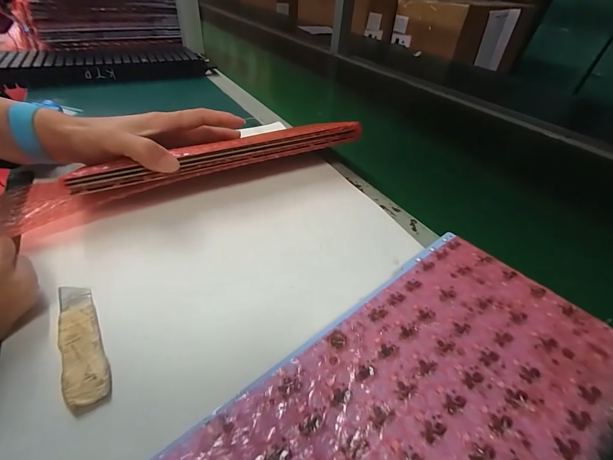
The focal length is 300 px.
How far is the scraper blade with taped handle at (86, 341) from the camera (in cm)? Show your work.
Edge pixels: (78, 287), (88, 405)
Physical size ≈ 7.1 cm
Apparent size = √((88 - 78)² + (405 - 287)²) = 118 px
Depth = focal length · physical size / apparent size = 300 · 7.1 / 118 = 18.1 cm
